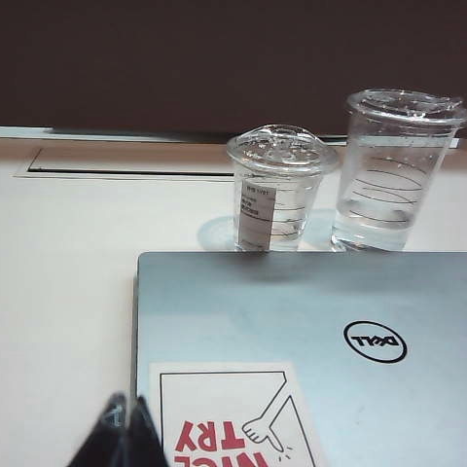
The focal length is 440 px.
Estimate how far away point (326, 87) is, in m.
0.667
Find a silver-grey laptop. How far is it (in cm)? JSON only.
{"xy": [375, 328], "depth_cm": 31.6}
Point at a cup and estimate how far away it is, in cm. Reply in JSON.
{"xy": [401, 130], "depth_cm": 35.3}
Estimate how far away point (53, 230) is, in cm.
45.8
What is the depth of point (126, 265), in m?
0.407
